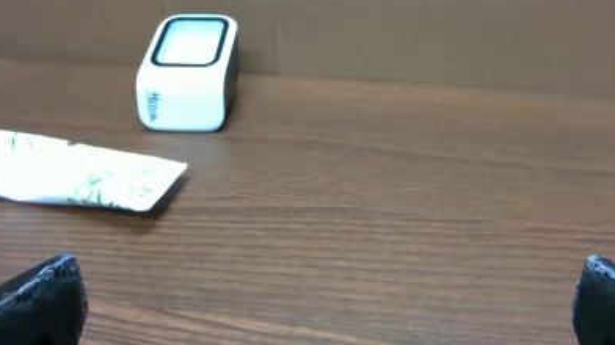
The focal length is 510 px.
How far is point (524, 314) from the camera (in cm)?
31.8
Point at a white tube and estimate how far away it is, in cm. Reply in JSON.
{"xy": [25, 168], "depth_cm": 40.2}
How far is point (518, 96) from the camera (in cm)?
60.4
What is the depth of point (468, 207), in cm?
41.4
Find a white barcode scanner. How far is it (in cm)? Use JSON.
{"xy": [185, 77], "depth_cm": 50.7}
